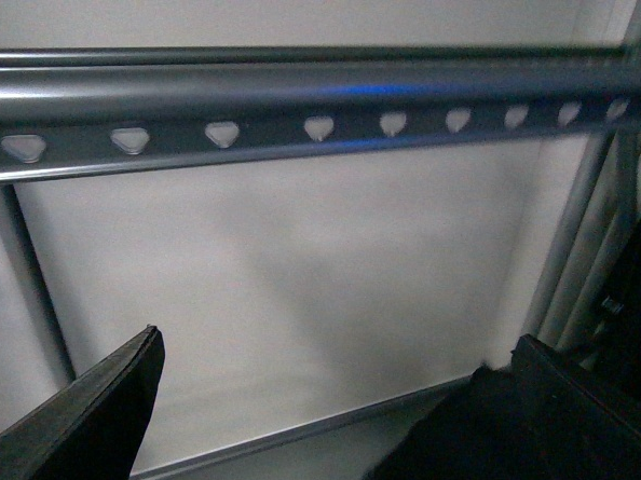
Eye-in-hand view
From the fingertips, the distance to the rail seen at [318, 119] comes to 8.0in.
